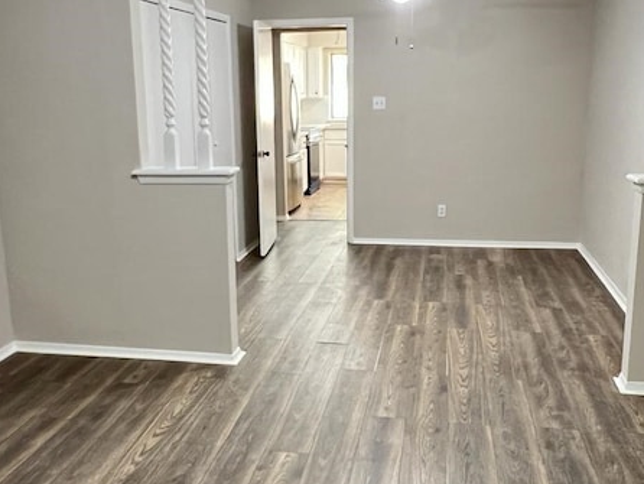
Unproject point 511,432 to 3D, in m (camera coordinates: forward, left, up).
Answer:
(2.91, -0.82, -0.83)

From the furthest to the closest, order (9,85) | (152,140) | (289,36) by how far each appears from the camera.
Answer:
(289,36) > (152,140) > (9,85)

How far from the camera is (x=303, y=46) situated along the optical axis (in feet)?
30.9

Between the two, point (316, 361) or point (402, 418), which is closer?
point (402, 418)

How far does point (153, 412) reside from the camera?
3121mm

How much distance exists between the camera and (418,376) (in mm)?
3450

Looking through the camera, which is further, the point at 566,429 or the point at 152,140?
the point at 152,140

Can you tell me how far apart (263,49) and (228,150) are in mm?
1058

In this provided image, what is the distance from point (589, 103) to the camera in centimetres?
565

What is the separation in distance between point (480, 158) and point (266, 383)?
134 inches

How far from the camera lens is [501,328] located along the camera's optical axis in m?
4.10

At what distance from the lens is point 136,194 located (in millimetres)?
3528

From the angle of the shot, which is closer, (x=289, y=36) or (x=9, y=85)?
(x=9, y=85)

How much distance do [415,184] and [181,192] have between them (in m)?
3.11

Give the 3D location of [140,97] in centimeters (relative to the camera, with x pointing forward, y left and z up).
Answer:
(344, 94, 75)

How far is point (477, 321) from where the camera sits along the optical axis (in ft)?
13.9

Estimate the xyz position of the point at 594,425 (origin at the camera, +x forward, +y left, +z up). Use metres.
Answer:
(2.97, -1.20, -0.81)

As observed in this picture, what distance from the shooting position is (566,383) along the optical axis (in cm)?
336

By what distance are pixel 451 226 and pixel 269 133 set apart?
6.23 feet

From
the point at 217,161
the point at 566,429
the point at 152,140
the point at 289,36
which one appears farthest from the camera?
the point at 289,36

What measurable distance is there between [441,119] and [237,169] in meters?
2.94

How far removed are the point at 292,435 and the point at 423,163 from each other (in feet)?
12.1

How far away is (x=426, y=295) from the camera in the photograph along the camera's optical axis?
15.6ft
